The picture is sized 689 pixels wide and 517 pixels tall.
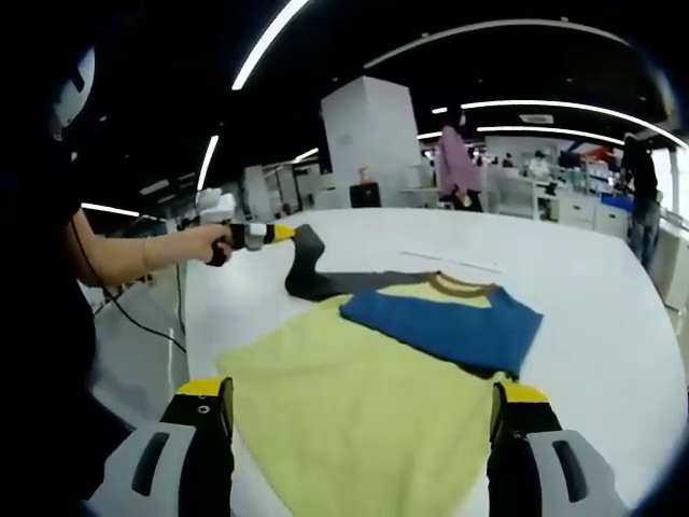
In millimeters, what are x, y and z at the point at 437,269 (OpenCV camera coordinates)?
(178, -17, 484)

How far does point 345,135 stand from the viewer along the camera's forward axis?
115.57 inches

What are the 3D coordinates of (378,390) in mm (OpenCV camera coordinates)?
(24, 125, 231)

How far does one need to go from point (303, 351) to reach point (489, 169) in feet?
7.704

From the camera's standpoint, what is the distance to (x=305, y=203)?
5267 mm

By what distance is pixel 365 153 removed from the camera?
284.6 cm

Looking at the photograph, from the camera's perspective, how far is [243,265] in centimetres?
78.0

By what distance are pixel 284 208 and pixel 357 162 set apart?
3.080 meters

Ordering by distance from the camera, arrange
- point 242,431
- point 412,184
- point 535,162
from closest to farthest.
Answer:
point 242,431, point 412,184, point 535,162

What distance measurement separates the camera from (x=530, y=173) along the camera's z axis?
13.361 ft

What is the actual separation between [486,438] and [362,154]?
131.26 inches

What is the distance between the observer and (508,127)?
410.9 centimetres

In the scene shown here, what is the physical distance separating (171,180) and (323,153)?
4026mm

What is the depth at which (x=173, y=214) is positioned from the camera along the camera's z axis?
13.636 ft

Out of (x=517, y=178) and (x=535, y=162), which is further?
(x=535, y=162)

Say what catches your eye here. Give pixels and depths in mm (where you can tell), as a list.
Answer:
- white desk (603,312)
- blue sleeve (441,329): 298 mm

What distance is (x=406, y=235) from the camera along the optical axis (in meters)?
0.759

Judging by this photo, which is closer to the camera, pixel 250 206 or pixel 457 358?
pixel 457 358
